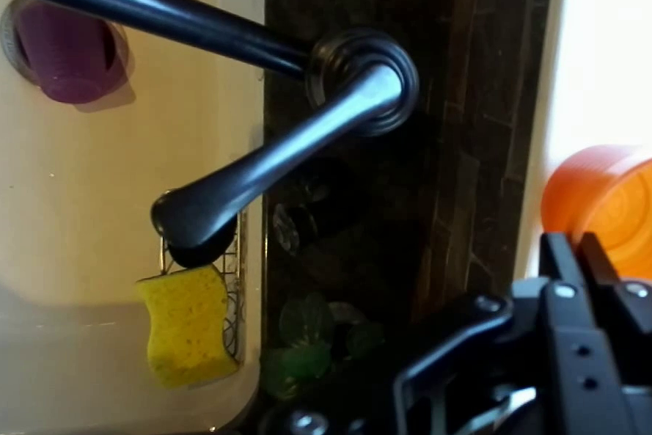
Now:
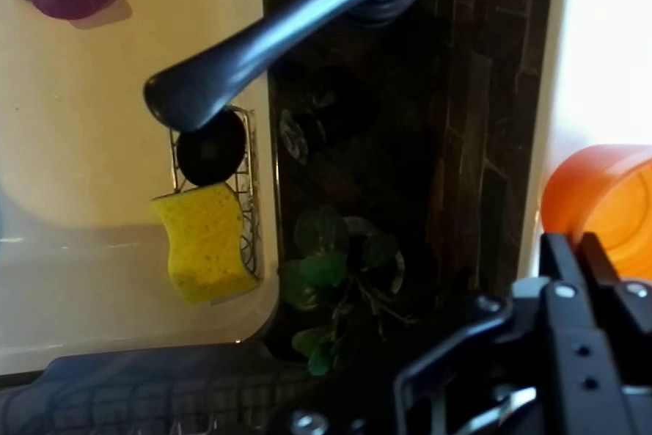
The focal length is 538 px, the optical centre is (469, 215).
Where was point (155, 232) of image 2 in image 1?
[136, 313]
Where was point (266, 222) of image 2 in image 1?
[251, 306]
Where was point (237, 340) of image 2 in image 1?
[211, 427]
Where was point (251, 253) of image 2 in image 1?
[233, 335]
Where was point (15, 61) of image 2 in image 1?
[16, 141]
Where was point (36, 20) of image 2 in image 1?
[41, 103]
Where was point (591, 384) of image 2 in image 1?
on the gripper
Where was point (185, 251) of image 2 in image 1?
[166, 334]
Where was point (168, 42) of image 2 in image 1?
[168, 127]
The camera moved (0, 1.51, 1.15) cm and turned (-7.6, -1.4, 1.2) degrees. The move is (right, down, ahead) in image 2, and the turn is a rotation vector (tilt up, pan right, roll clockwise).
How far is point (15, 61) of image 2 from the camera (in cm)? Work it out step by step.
Match in image 1: (16, 141)
Lens distortion: small
Without the rotation = (16, 141) rotated by (7.6, 1.4, -1.2) degrees = (24, 78)
Parallax in y = 78 - 61 = 17 px
Pixels from centre = 78 - 215 = -137 px
Depth = (focal length × move down - pixels from centre × move ahead) / parallax = (538 × 1.51 - (-137) × 1.15) / 17 = (812.38 - (-157.55)) / 17 = 969.93 / 17 = 57.1 cm
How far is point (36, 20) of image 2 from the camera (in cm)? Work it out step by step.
Match in image 1: (41, 103)
Lens distortion: small
Without the rotation = (41, 103) rotated by (7.6, 1.4, -1.2) degrees = (44, 38)
Parallax in y = 38 - 20 = 18 px
Pixels from centre = 38 - 215 = -177 px
Depth = (focal length × move down - pixels from centre × move ahead) / parallax = (538 × 1.51 - (-177) × 1.15) / 18 = (812.38 - (-203.55)) / 18 = 1015.93 / 18 = 56.4 cm
